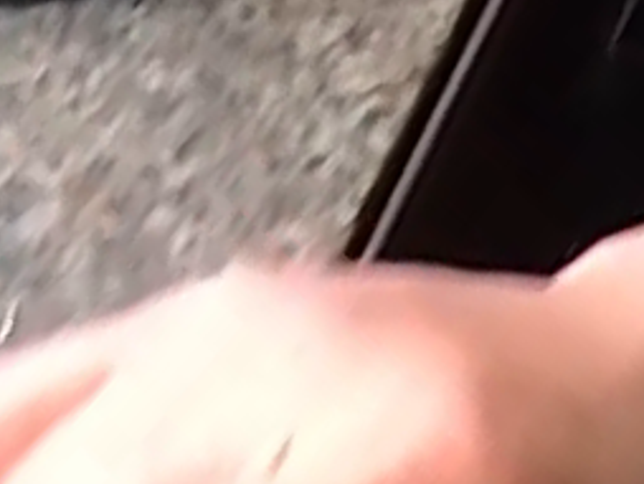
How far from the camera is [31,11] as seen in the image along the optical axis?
33.5 centimetres

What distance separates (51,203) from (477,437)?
0.180 metres

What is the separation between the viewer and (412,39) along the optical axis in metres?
0.334

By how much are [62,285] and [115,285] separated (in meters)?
0.012

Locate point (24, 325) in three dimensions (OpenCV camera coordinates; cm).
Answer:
(-5.9, 1.6, 30.5)

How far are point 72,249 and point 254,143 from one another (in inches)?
1.72

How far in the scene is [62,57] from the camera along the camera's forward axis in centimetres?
33.1

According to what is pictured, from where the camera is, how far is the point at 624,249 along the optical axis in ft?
0.750

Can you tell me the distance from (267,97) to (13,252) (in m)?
0.062

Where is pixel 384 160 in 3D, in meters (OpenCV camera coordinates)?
(0.013, -0.017, 0.324)

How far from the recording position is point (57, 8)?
0.335m

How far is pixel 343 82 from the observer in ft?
1.084

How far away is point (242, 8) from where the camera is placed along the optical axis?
0.340m

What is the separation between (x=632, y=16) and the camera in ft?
3.204

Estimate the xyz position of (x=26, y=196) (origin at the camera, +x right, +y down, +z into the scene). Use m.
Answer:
(-0.060, -0.009, 0.318)

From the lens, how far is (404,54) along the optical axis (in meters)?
0.333
